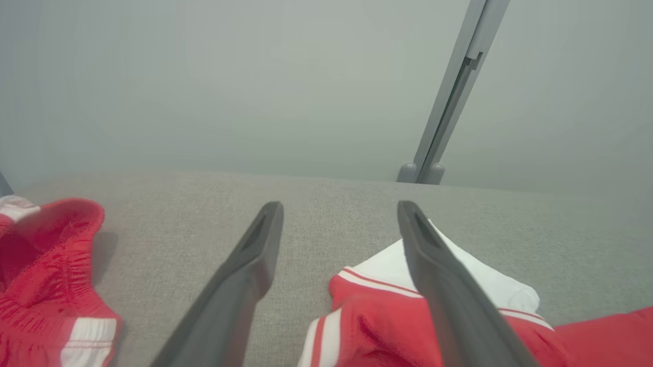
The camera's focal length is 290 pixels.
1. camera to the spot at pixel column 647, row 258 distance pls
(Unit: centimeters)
32.5 cm
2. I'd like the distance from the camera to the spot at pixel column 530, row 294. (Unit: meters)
0.233 m
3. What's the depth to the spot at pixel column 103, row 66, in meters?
0.473 m
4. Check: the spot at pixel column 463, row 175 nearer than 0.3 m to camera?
No
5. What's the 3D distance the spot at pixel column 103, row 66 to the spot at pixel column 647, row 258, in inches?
32.2 in
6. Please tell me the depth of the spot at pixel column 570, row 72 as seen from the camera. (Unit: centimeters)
54.8 cm
